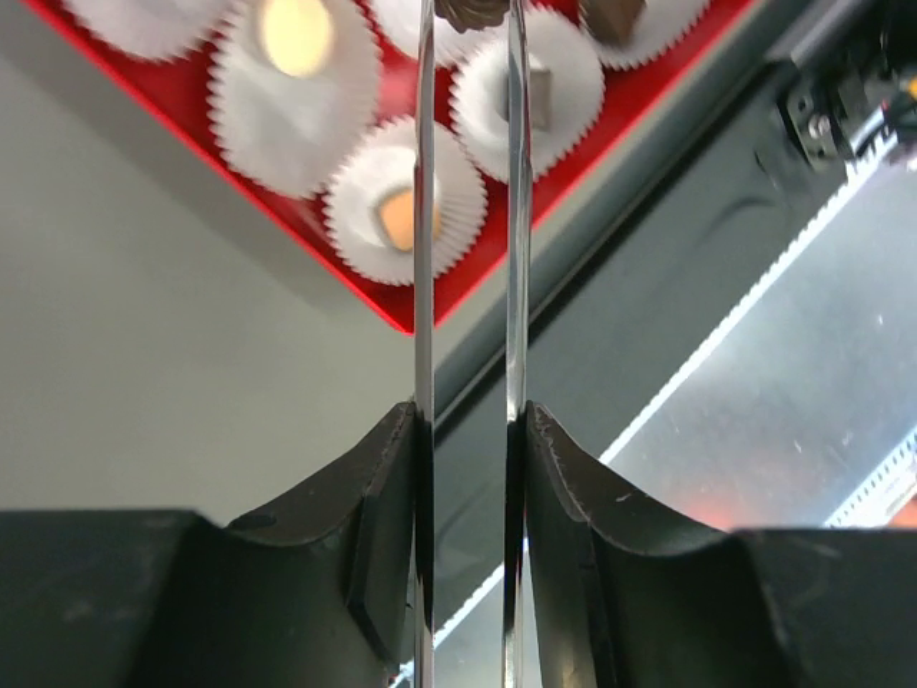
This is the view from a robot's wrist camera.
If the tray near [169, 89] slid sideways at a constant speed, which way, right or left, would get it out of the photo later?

right

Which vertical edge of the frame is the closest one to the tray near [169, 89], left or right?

left

